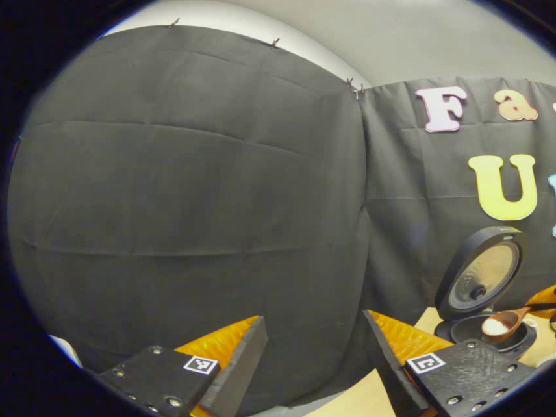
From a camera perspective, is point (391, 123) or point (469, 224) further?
point (391, 123)

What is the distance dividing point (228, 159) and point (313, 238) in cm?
46.7

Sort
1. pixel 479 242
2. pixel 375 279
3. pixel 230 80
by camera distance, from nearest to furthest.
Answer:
pixel 479 242 < pixel 230 80 < pixel 375 279

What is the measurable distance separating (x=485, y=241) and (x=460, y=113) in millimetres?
916

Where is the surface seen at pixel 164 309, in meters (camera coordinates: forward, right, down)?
(0.473, -0.351, 0.324)

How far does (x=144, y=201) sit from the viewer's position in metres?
0.490

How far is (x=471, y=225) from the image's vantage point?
1.902 ft

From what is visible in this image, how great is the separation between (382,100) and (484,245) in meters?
1.196

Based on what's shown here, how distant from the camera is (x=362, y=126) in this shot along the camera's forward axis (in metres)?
1.125

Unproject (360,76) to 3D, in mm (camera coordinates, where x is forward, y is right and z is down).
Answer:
(2613, 1245, -2544)

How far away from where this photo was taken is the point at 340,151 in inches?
38.42

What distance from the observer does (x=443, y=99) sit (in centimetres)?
70.8

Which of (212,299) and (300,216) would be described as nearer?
(212,299)

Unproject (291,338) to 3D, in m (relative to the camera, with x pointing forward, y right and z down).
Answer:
(0.681, 0.027, 0.593)

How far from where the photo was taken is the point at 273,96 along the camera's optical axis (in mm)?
776

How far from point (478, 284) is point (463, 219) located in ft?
1.590

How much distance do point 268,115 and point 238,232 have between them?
519 millimetres

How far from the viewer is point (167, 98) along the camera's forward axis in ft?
1.703

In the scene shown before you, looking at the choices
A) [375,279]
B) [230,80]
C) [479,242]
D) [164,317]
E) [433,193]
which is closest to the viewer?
[479,242]

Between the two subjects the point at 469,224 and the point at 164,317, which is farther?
the point at 469,224

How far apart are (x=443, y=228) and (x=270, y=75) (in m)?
1.117

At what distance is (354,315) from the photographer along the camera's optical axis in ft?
2.886

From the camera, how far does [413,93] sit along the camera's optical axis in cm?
85.9
